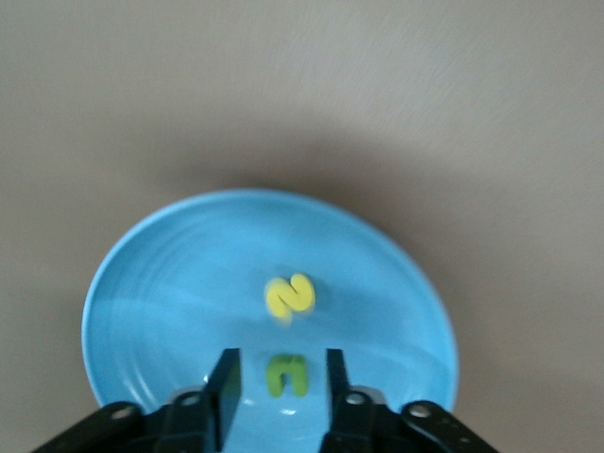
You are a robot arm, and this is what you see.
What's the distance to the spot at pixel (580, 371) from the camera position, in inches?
Roughly 7.8 inches.
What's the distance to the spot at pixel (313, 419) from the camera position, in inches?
Roughly 8.6 inches.
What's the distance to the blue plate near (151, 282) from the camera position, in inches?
Roughly 7.7 inches.
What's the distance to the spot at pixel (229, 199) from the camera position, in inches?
Roughly 6.5 inches.
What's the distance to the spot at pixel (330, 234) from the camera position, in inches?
Roughly 7.0 inches.
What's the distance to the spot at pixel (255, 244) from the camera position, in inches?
Roughly 7.4 inches.
